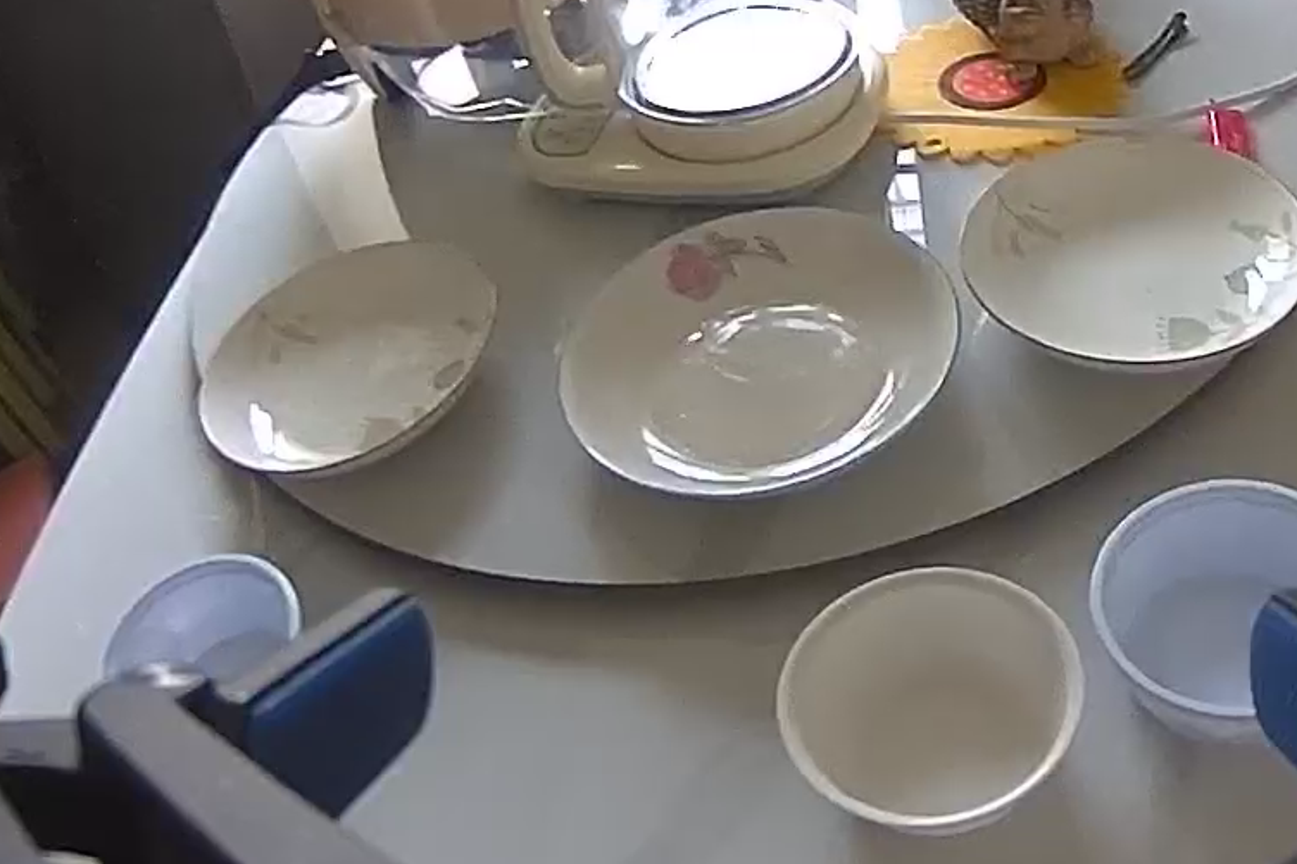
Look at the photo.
Input: Measure the width of the plate at (751, 354) from the image.
Output: 201 millimetres
Input: Between the plate at (751, 354) and the white bowl at (932, 695), which is nearer the lens?
Output: the white bowl
